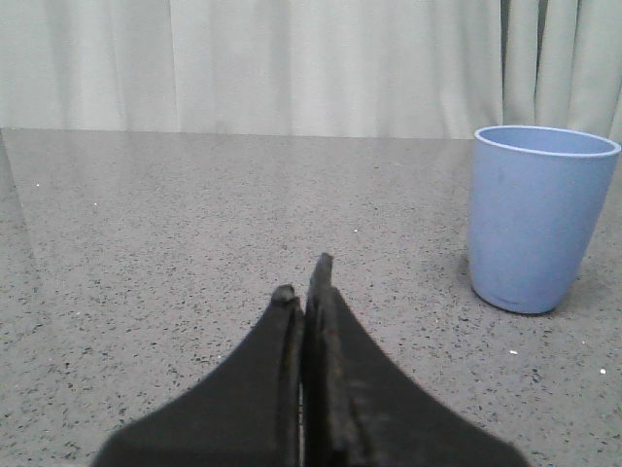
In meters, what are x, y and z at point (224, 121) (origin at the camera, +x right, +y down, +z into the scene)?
(-0.141, -0.146, 0.768)

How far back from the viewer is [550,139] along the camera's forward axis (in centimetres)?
31.4

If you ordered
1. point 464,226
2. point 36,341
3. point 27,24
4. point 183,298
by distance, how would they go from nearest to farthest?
point 36,341, point 183,298, point 464,226, point 27,24

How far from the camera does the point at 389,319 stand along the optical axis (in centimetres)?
29.0

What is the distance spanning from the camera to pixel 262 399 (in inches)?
2.58

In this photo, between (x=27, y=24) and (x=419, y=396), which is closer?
(x=419, y=396)

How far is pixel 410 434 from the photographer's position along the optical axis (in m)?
0.06

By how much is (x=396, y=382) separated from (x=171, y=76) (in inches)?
29.32

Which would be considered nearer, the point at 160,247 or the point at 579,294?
the point at 579,294

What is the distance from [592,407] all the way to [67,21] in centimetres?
79.0

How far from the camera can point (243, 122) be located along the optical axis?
770 millimetres

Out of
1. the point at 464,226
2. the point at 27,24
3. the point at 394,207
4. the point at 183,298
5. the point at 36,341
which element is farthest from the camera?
the point at 27,24

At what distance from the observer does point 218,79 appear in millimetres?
743

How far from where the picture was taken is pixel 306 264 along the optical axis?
355 millimetres

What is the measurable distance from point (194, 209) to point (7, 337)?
0.690 feet

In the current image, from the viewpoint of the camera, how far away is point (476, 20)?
70.5 centimetres

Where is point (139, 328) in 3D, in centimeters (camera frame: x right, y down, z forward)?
(-9.9, 6.7, 27.7)

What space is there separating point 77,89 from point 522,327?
0.73 meters

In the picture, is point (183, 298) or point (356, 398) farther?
point (183, 298)

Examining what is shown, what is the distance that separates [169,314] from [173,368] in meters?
0.05

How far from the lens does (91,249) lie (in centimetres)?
37.3

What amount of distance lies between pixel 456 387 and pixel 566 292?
111 mm

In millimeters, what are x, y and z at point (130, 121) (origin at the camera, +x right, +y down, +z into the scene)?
(-291, -146, 770)
